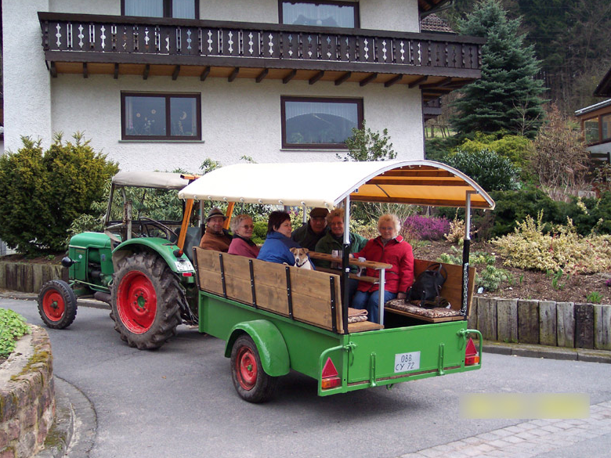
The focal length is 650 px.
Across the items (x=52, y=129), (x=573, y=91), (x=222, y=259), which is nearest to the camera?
(x=222, y=259)

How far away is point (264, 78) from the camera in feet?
59.7

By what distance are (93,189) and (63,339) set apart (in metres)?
5.81

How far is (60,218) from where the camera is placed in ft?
47.0

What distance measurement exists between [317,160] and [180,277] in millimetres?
10868

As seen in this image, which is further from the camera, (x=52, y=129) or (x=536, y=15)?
(x=536, y=15)

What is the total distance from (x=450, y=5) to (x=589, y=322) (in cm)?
1547

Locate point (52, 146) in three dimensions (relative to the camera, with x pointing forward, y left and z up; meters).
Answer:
(14.27, 5.59, 1.82)

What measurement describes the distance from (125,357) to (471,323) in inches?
185

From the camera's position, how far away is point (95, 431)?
18.0 ft

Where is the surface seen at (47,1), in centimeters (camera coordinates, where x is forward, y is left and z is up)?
(1679, 671, 593)

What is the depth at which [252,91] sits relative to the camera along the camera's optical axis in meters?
18.4

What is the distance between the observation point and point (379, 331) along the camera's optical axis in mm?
5600

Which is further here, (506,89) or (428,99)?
(506,89)

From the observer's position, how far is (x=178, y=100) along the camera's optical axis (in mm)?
17958

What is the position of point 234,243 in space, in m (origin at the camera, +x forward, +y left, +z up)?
(7.29, 0.80, -0.17)

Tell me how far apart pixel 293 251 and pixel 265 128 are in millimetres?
12255

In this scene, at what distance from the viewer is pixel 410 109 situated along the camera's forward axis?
19.5 m

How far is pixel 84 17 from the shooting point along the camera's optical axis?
15858 millimetres

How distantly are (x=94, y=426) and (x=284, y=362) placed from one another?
1.75 m

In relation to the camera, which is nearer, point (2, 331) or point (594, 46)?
point (2, 331)

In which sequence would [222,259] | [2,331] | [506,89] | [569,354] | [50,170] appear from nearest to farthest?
[2,331] < [222,259] < [569,354] < [50,170] < [506,89]

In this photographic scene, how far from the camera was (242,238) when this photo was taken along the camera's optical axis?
7.47 m
